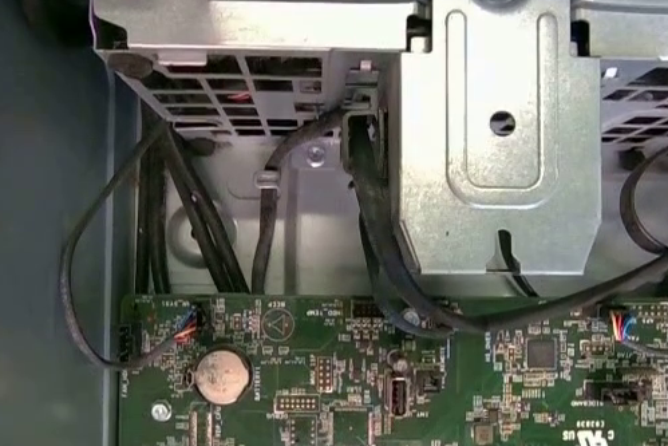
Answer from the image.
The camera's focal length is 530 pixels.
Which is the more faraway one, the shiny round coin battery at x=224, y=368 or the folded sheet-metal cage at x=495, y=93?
the shiny round coin battery
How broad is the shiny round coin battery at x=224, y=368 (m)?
0.020 m
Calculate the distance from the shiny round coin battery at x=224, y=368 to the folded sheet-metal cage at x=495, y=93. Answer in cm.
13.3 cm
